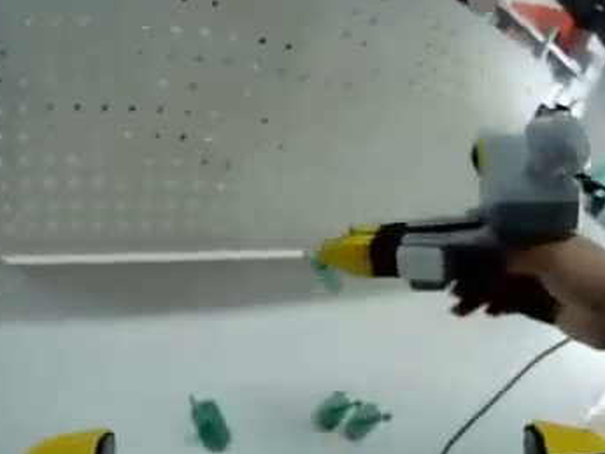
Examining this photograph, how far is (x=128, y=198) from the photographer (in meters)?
0.349

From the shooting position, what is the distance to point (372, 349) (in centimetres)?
39.8

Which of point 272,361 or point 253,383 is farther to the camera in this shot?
point 272,361

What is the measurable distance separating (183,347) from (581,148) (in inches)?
14.05

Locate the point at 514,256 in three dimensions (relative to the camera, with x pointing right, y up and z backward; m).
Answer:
(0.128, -0.016, -0.199)

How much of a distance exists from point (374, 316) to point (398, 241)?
0.751 feet

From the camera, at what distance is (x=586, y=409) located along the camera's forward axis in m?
0.399

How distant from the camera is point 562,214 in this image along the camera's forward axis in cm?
18.7

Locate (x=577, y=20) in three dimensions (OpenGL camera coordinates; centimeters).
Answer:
(329.6, 264.4, -310.7)

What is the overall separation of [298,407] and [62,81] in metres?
0.358

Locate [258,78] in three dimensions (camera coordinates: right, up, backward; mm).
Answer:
(-41, 139, -326)

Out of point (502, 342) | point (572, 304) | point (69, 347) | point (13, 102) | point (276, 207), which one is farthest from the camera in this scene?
point (502, 342)

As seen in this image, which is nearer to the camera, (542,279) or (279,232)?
(542,279)

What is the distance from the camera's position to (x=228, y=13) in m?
0.277

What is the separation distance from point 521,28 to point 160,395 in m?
3.951

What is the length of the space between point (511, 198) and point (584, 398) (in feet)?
1.601

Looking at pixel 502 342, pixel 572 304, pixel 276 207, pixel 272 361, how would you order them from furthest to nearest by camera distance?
pixel 502 342 → pixel 276 207 → pixel 272 361 → pixel 572 304

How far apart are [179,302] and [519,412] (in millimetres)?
431

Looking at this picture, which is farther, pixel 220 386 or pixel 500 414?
pixel 500 414

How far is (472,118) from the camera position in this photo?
459mm

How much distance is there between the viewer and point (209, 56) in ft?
0.970

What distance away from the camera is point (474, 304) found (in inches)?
9.37

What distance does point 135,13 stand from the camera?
24.5 centimetres
